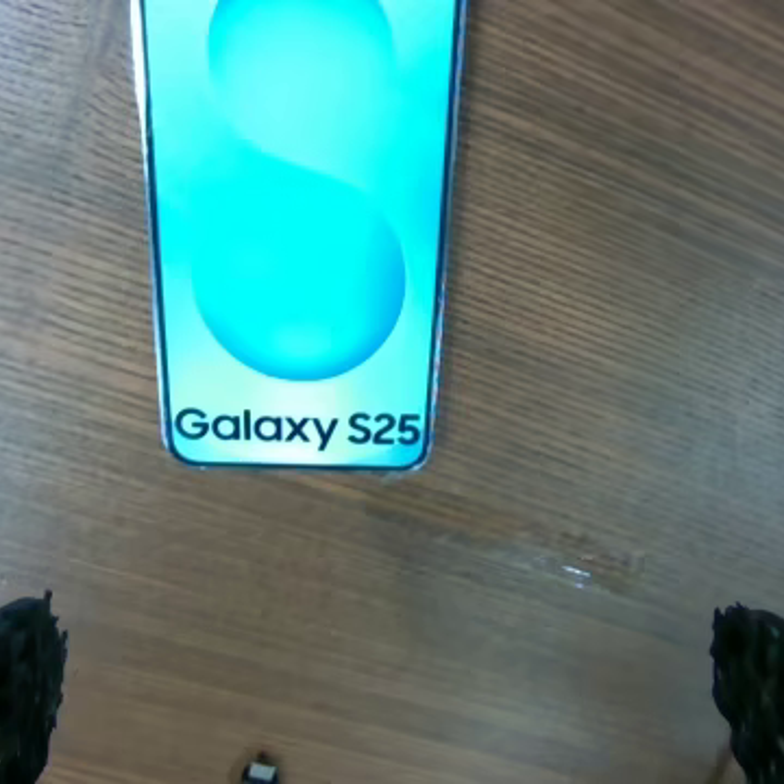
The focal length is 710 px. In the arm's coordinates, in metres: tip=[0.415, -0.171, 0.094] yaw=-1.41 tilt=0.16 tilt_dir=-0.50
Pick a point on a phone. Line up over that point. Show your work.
Phone: at (297, 90)
Going straight down, the gripper lands at: (364, 402)
Error right in the image ≈ -0.015 m
Error up in the image ≈ 0.076 m
Image right, in the arm's axes = (cos(yaw), sin(yaw)) = (cos(-1.41), sin(-1.41)) = (0.160, -0.987)
Image up, in the arm's axes = (-sin(yaw), cos(yaw)) = (0.987, 0.160)
Move = error right * image right + error up * image up = -0.015 * (0.160, -0.987) + 0.076 * (0.987, 0.160) = (0.073, 0.027) m
New position = tip + move = (0.415, -0.171) + (0.073, 0.027) = (0.488, -0.144) m
Length of the move = sqrt(0.073^2 + 0.027^2) = 0.078 m
Lined up before moving (within 0.02 m)? 0.078 >= 0.02, so no
